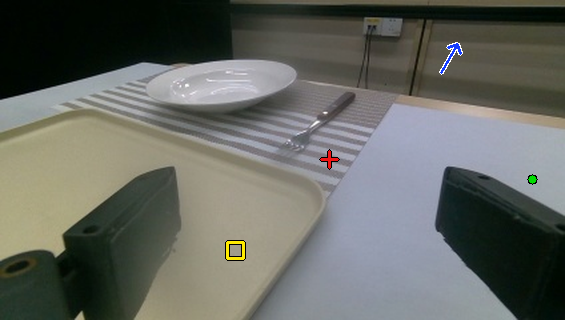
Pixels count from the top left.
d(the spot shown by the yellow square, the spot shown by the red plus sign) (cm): 13.7
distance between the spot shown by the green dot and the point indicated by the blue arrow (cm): 124.5
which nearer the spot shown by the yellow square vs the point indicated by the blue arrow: spot shown by the yellow square
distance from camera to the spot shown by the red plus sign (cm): 28.5
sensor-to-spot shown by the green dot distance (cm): 24.6
